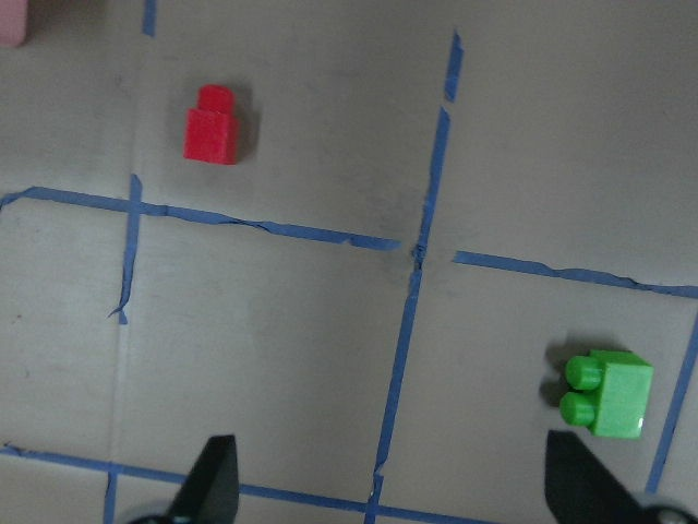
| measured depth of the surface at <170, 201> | 16.4 in |
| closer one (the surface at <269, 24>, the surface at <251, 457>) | the surface at <269, 24> |
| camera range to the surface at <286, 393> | 17.5 in |
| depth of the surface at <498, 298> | 16.6 in |
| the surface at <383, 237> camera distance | 16.4 in |
